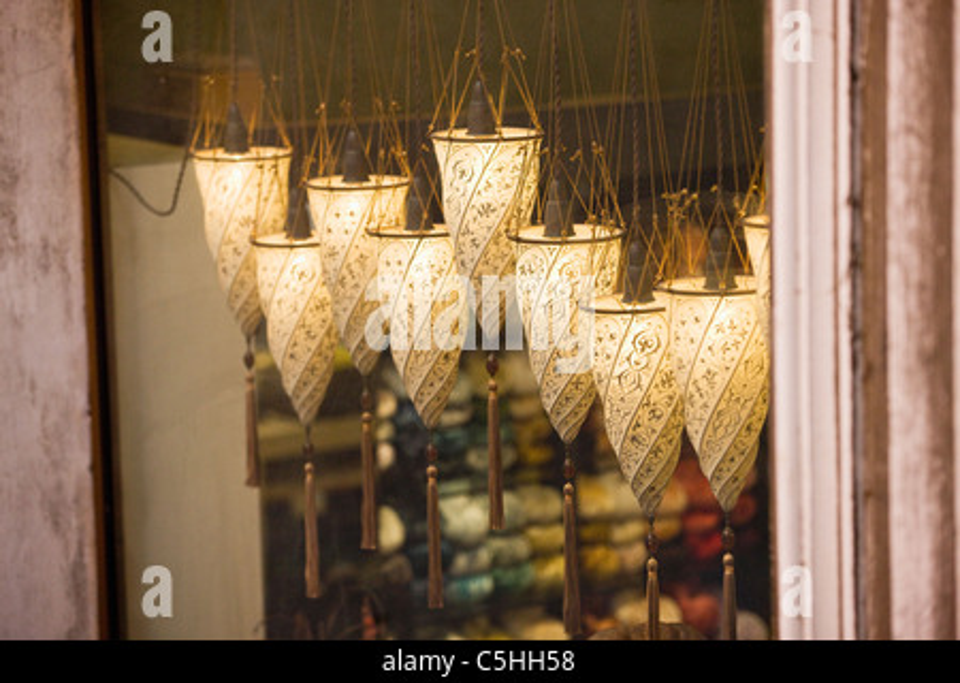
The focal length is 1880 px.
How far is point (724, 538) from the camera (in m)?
2.918
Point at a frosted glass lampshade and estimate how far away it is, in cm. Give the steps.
Pixel: (722, 378)
Edge pixels: (700, 280), (732, 506)
Size in pixels = √((732 − 700)² + (506 − 280)²) = 228 px
True size ≈ 35.2 cm
Distance from the camera = focal length × true size ÷ size in pixels = 1880 × 35.2 ÷ 228 = 290.2 cm
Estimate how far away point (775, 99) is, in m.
2.773
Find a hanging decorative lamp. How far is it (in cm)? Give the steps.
Pixel: (423, 334)
Edge pixels: (419, 176), (440, 607)
Size in pixels = √((440 − 419)² + (607 − 176)²) = 432 px
True size ≈ 70.4 cm
Distance from the camera = focal length × true size ÷ size in pixels = 1880 × 70.4 ÷ 432 = 306.4 cm
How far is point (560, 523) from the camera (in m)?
3.030
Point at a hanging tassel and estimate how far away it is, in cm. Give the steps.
Pixel: (570, 553)
Edge pixels: (568, 447), (572, 637)
Size in pixels = √((572 − 568)² + (637 − 447)²) = 190 px
True size ≈ 30.4 cm
Distance from the camera = focal length × true size ÷ size in pixels = 1880 × 30.4 ÷ 190 = 300.8 cm
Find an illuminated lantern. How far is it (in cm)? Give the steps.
Pixel: (355, 280)
Edge pixels: (350, 131), (368, 549)
Size in pixels = √((368 − 350)² + (549 − 131)²) = 418 px
True size ≈ 69.0 cm
Distance from the camera = focal length × true size ÷ size in pixels = 1880 × 69.0 ÷ 418 = 310.3 cm
